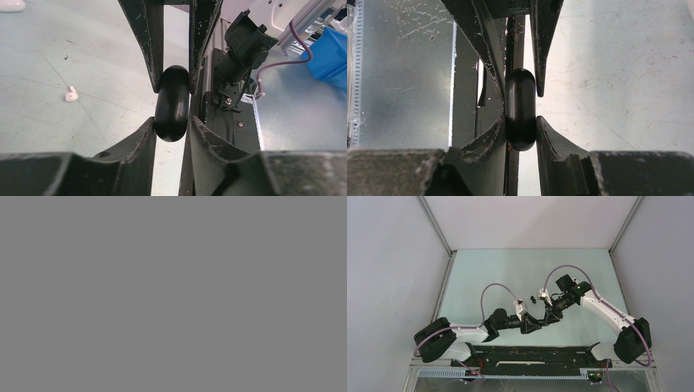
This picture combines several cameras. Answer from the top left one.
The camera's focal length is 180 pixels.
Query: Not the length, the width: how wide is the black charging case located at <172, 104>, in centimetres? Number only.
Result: 2.4
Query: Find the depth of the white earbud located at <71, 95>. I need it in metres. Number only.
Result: 0.279
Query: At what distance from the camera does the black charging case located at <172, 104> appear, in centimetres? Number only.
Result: 12.6
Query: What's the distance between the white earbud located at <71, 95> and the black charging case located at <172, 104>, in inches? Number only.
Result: 8.8
